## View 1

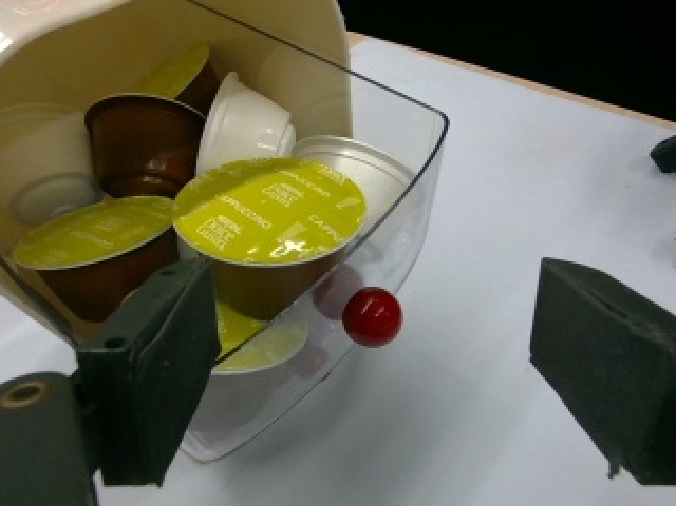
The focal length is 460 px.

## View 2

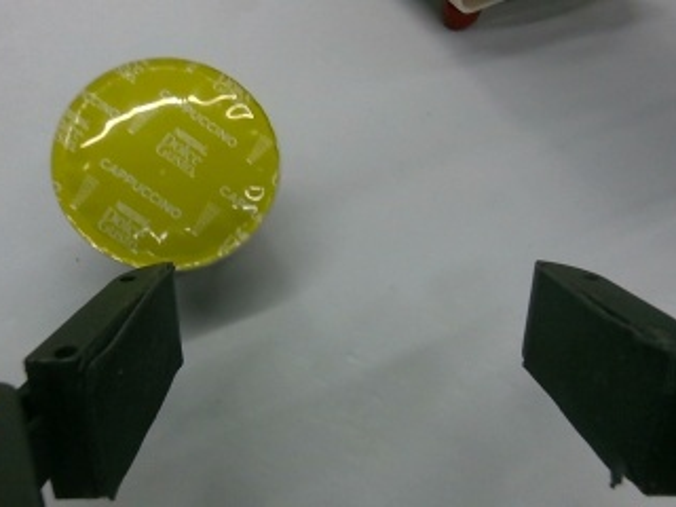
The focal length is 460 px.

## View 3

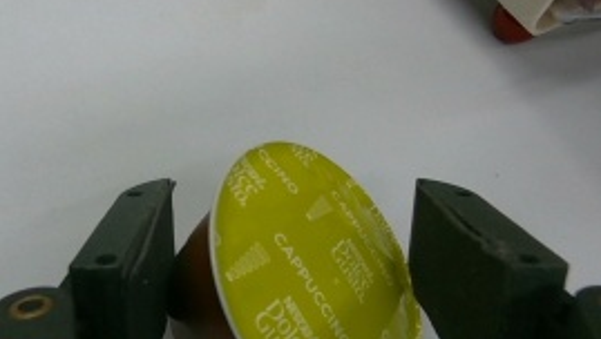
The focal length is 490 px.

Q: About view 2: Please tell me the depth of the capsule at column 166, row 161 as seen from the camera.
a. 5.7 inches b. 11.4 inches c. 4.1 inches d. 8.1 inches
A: c
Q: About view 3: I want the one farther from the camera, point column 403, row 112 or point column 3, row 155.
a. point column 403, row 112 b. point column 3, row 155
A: a
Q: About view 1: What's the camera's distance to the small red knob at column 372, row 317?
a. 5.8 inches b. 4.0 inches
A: a
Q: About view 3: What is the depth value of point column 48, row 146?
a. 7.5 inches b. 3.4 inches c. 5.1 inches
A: c
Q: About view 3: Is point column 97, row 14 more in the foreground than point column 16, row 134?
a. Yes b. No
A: b
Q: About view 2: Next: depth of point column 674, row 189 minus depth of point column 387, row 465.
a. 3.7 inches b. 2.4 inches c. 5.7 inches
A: b
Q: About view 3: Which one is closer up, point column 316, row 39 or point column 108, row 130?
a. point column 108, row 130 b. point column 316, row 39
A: a
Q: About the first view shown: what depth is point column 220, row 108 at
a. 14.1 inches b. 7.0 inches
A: b
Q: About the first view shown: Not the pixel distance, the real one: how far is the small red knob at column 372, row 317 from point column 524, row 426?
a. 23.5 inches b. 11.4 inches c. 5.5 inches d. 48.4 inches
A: c
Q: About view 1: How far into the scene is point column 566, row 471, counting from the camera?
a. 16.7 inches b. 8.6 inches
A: b
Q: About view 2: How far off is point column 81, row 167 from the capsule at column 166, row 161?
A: 0.8 inches
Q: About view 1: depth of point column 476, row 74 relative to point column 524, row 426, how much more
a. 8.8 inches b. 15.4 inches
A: a
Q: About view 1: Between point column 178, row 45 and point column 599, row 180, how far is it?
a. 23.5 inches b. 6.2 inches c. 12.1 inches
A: c
